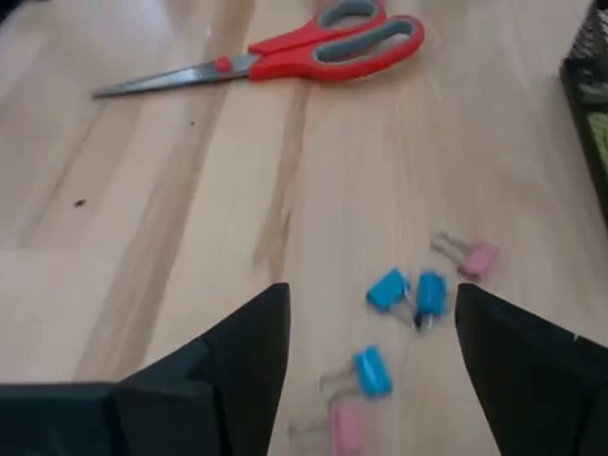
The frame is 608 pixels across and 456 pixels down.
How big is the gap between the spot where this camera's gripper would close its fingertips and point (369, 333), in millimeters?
46

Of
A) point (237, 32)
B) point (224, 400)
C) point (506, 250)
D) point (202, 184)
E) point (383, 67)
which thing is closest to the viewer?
point (224, 400)

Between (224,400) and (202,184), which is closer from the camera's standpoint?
(224,400)

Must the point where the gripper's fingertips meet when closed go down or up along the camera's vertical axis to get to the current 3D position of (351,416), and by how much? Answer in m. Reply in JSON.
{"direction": "down", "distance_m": 0.043}

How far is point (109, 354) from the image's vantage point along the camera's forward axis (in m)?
0.158

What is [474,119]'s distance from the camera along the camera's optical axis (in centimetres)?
20.2

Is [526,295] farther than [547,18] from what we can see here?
No

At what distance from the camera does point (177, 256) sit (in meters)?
0.179

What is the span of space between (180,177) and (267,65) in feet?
0.276

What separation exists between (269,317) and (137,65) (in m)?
0.233

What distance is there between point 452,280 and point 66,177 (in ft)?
0.627

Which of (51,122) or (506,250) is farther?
(51,122)

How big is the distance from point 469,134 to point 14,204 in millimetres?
224

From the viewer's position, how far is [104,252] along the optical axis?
0.184 m

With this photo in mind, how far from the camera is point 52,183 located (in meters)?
0.212

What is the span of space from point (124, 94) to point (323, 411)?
0.208 meters

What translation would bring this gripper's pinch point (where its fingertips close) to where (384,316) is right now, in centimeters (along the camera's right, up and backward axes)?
(1.2, -1.4, -4.4)

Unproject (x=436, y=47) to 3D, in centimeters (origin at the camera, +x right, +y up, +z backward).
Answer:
(7.8, 10.7, -23.7)

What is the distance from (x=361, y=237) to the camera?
17.2 centimetres

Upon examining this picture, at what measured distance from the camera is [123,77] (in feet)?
0.838

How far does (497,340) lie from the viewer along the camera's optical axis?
8.1 centimetres

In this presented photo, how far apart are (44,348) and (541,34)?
29.8 cm

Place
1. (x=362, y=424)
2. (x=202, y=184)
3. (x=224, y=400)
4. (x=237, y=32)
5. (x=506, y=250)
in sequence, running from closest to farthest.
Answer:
1. (x=224, y=400)
2. (x=362, y=424)
3. (x=506, y=250)
4. (x=202, y=184)
5. (x=237, y=32)

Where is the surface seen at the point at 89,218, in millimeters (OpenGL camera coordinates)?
(-99, 4, -196)

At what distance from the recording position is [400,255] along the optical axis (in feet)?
0.543

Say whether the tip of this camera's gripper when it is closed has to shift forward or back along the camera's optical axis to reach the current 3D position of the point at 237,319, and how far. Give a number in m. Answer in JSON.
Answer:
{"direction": "back", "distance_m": 0.026}

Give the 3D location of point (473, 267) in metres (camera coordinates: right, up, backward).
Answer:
(0.066, -0.016, -0.156)
